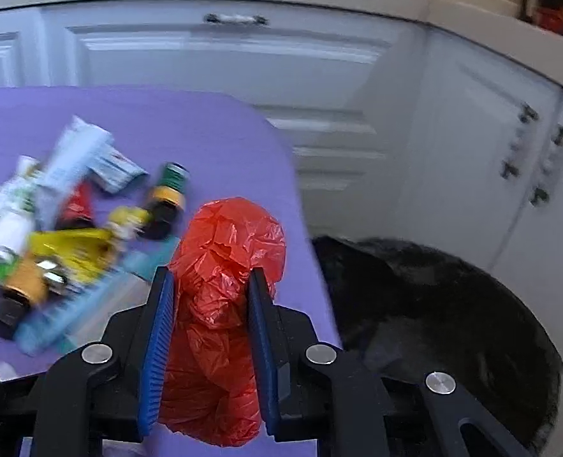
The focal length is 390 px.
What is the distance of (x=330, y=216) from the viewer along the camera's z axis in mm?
1009

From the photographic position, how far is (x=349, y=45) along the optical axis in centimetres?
73.5

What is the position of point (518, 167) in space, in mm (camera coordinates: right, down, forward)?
(375, -82, 532)

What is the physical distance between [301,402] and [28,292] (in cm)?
17.1

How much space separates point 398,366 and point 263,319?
377mm

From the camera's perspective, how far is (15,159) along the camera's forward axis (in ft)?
1.02

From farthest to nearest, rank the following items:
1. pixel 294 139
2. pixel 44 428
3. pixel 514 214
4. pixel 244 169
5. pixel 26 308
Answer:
pixel 294 139 → pixel 514 214 → pixel 244 169 → pixel 26 308 → pixel 44 428

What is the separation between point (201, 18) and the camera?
25.75 inches

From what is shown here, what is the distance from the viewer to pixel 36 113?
395 millimetres

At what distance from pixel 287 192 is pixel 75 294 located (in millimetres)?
188

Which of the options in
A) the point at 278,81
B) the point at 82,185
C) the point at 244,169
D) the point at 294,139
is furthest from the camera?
the point at 294,139

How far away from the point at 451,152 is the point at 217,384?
0.73 metres

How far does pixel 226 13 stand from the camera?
65.7 centimetres

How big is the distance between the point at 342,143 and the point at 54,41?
662 mm

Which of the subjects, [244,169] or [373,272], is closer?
[244,169]

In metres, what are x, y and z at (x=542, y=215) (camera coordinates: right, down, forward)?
(0.390, -0.007, 0.489)

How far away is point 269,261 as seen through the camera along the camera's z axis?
5.22 inches

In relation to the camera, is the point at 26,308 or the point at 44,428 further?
the point at 26,308

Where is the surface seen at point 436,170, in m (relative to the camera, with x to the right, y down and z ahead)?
(0.328, -0.112, 0.775)

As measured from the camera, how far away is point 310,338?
0.297 feet

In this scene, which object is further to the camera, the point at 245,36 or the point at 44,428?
the point at 245,36

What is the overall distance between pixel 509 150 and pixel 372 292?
32.8cm

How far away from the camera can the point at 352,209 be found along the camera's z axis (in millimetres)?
1004
